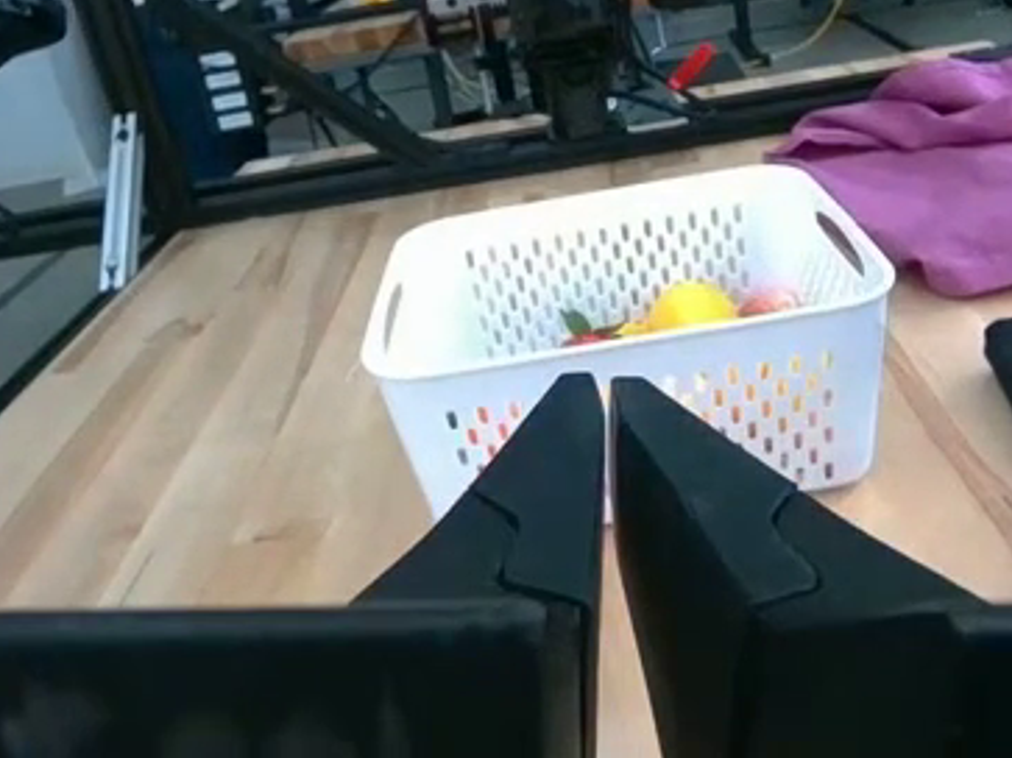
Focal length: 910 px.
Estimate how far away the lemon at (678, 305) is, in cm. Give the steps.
Physical size ~ 3.4 cm
Edges: (652, 310), (726, 298)
Size in the image = sqrt((726 - 652)**2 + (310 - 298)**2) = 75 px
Distance from the camera = focal length * physical size / size in the image = 910 * 3.4 / 75 = 41.3 cm
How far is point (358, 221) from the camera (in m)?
0.724
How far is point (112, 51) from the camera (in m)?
0.726
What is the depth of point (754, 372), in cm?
31.5
